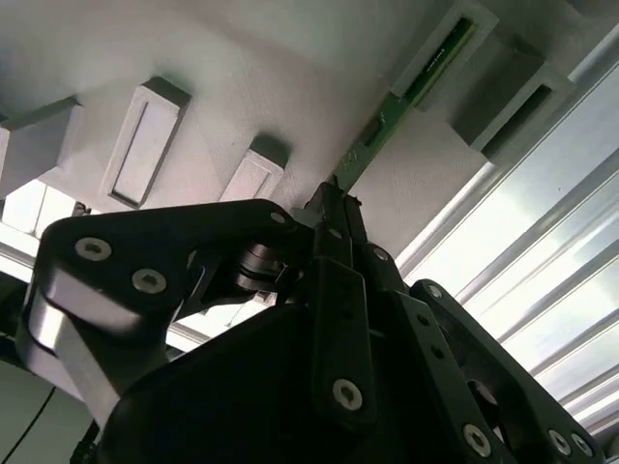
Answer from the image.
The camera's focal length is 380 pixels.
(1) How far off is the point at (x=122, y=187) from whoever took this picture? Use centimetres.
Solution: 16.9 centimetres
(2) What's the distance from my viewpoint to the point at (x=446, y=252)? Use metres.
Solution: 0.198 metres
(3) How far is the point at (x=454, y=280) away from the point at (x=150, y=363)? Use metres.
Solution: 0.175 metres
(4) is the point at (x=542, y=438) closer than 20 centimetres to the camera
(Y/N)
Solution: Y
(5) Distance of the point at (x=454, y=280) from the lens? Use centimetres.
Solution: 20.8 centimetres
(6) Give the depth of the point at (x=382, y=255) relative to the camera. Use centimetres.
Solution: 13.2 centimetres
